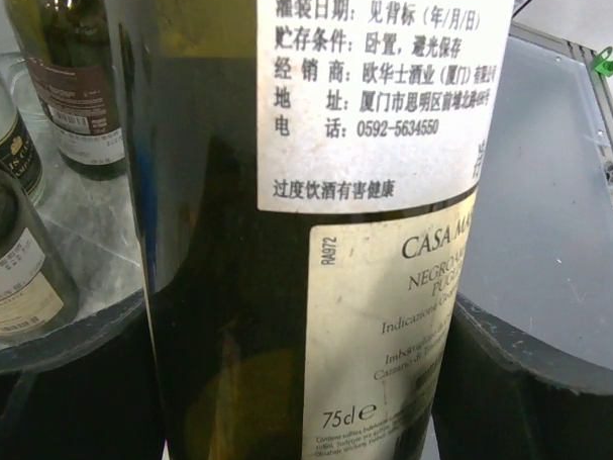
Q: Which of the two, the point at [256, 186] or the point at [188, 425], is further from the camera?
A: point at [188, 425]
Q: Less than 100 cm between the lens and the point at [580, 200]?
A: yes
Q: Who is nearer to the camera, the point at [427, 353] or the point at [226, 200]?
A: point at [226, 200]
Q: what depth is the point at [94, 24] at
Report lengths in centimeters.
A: 29.4
